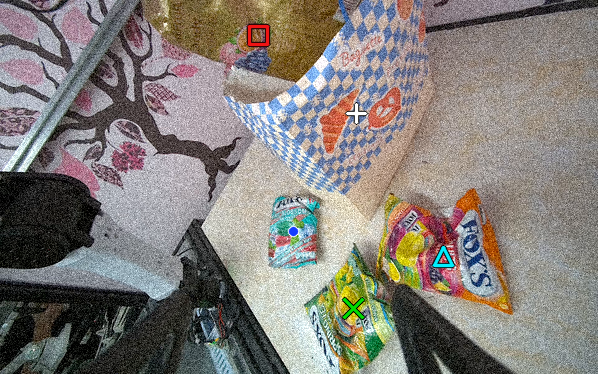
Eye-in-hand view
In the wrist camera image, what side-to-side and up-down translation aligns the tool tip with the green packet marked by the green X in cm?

Right by 9.2 cm, then down by 20.3 cm

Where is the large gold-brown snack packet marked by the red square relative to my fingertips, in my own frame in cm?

Left by 3.1 cm, then up by 11.4 cm, then forward by 20.7 cm

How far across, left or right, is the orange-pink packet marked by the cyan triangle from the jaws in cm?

Right by 19.0 cm

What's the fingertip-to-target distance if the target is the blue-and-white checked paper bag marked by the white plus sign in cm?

21.0 cm

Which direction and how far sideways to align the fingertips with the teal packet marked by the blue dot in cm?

Right by 1.0 cm

